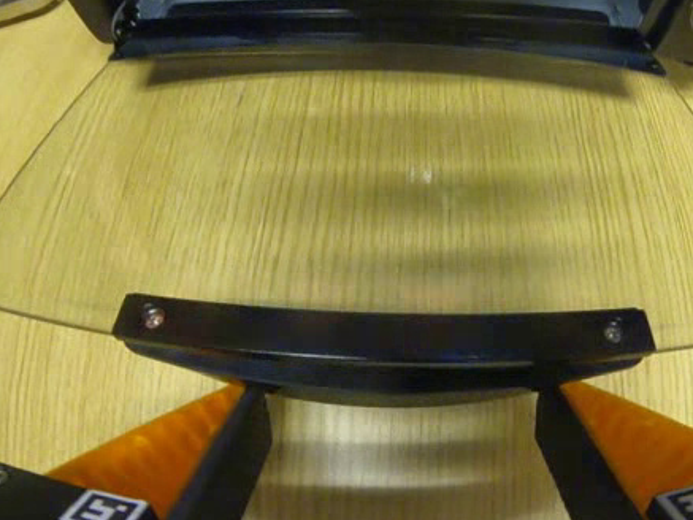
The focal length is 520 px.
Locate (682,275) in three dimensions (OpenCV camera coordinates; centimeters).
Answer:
(13.2, 1.2, 17.7)

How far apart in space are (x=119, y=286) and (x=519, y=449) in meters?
0.158

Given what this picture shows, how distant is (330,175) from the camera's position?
0.677 feet

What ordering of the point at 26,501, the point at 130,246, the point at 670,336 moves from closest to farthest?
the point at 26,501 < the point at 670,336 < the point at 130,246

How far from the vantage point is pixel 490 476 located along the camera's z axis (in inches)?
6.00

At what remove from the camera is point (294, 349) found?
0.116m

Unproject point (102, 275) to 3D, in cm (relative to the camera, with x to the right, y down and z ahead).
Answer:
(-9.6, 1.0, 19.1)

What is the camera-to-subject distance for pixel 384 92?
0.225 m

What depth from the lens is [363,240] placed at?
0.632 feet

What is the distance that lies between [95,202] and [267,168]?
0.078 metres

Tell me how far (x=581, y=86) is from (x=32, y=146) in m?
0.279

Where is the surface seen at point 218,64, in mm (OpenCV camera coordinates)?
(-67, -111, 240)

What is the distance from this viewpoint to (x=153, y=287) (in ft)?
0.616

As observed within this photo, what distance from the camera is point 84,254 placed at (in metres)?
0.195

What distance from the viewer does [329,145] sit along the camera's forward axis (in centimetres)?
21.3

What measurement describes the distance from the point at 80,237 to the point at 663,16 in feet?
0.913

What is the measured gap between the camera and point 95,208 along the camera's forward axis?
0.205m

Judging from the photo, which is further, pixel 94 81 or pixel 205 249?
pixel 94 81

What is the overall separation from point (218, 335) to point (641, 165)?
19.2 cm

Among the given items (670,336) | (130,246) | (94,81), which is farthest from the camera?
(94,81)

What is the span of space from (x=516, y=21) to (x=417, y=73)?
5.6cm

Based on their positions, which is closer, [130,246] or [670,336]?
[670,336]

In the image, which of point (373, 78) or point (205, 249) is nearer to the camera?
point (205, 249)
